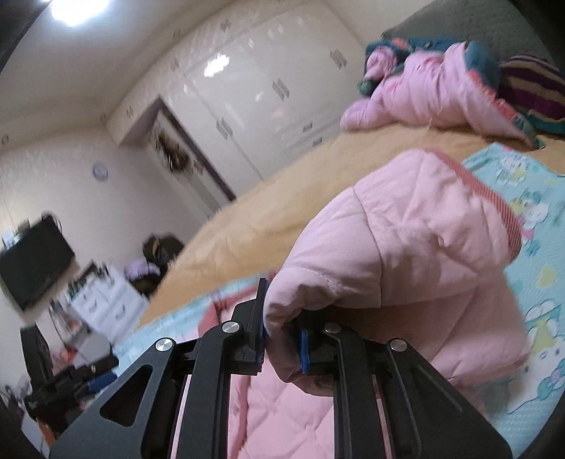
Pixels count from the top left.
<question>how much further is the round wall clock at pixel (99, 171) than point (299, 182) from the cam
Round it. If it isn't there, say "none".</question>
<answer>around 83 cm</answer>
